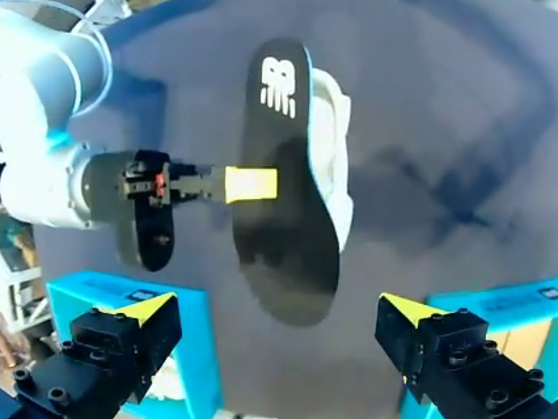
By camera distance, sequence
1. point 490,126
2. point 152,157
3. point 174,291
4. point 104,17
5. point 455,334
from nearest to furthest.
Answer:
point 455,334 < point 152,157 < point 490,126 < point 174,291 < point 104,17

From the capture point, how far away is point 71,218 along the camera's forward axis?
0.226 m

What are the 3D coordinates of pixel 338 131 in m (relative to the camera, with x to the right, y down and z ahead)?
(0.081, -0.105, 0.359)

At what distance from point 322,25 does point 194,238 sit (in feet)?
1.517

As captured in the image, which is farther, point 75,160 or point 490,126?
point 490,126

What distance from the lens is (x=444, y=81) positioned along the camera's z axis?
0.383 meters

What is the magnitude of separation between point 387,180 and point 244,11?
420mm

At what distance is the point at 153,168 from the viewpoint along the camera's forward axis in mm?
210

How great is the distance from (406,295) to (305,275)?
300 mm

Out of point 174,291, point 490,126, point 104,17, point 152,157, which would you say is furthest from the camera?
point 104,17

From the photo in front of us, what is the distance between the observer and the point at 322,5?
410 mm

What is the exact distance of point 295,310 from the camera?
0.783 feet

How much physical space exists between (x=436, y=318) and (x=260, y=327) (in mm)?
464

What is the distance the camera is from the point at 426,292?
42.3 centimetres

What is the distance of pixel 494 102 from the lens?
364mm

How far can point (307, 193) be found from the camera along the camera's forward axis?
217 millimetres

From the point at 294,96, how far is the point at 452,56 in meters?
0.385

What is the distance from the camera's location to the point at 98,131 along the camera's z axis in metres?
0.536

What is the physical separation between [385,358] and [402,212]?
0.922ft

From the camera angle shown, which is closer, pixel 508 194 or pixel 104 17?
pixel 508 194

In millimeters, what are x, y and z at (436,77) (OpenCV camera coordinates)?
(276, -225, 385)

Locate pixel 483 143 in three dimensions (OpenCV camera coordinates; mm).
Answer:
(360, -110, 378)

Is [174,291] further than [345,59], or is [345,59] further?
[174,291]
